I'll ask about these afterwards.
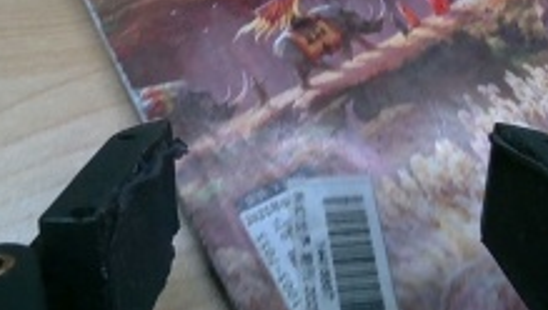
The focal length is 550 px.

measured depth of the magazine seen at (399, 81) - 14.8 cm.
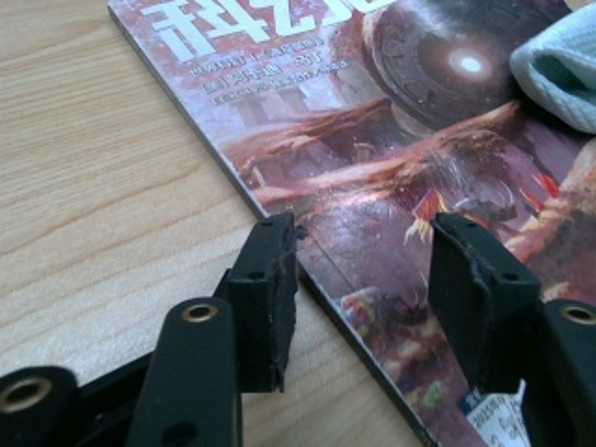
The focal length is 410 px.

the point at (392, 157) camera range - 12.8 cm.
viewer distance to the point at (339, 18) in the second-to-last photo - 15.5 cm.
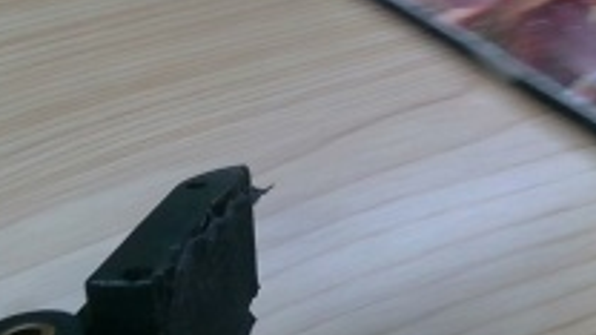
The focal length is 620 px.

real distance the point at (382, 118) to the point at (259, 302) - 5.8 cm.
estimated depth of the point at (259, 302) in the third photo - 13.6 cm.
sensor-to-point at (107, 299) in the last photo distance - 6.7 cm.
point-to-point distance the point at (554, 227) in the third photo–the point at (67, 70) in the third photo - 12.9 cm.
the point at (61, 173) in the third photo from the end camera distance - 12.5 cm.
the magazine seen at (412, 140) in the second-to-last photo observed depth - 13.6 cm.
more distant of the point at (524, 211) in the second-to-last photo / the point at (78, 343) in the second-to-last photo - The point at (524, 211) in the second-to-last photo.
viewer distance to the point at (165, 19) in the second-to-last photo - 17.0 cm.
